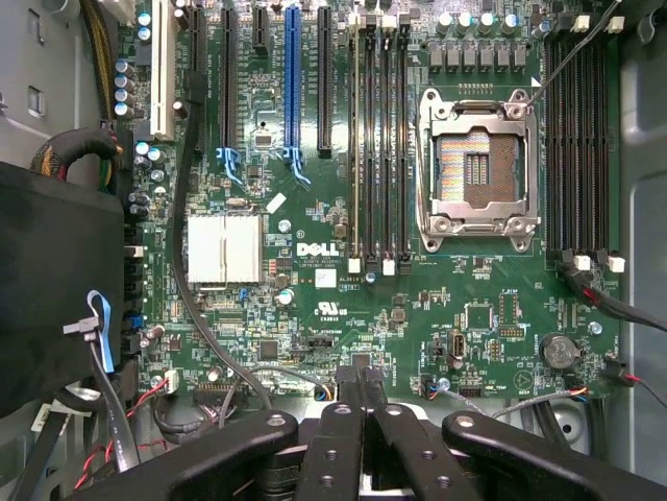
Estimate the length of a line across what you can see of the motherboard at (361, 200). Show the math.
True size ≈ 31.0 cm
Opposite edges: (128, 200), (617, 200)
Apparent size = 617 - 128 = 489 px
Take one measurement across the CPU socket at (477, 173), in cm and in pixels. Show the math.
True size ≈ 8.5 cm
Opposite edges: (477, 100), (477, 236)
Apparent size = 236 - 100 = 136 px
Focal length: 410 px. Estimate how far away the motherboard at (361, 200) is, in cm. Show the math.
Distance = focal length * true size / apparent size = 410 * 31.0 / 489 = 26.0 cm
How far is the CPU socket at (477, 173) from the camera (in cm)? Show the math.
Distance = focal length * true size / apparent size = 410 * 8.5 / 136 = 25.6 cm
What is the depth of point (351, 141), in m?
0.261
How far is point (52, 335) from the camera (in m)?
0.182
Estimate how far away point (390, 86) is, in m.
0.262
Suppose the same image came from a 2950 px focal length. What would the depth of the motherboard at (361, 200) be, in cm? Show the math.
Distance = focal length * true size / apparent size = 2950 * 31.0 / 489 = 187.0 cm
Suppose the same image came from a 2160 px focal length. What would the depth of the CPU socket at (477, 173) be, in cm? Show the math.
Distance = focal length * true size / apparent size = 2160 * 8.5 / 136 = 135.0 cm
